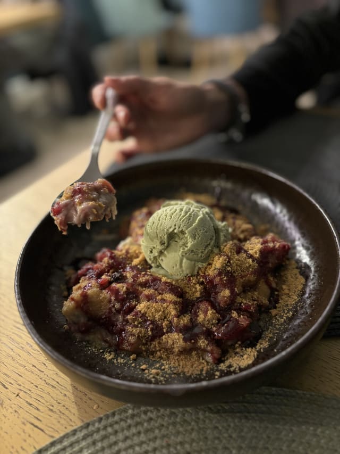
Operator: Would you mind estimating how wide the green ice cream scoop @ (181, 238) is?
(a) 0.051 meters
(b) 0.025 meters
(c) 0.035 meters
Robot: (a) 0.051 meters
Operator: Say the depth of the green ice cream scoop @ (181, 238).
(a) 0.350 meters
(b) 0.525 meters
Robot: (a) 0.350 meters
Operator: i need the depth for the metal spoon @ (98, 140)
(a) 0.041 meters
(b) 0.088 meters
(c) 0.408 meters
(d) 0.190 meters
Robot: (c) 0.408 meters
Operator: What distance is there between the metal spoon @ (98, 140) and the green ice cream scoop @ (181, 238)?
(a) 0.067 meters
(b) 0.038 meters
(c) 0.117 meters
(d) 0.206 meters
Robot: (c) 0.117 meters
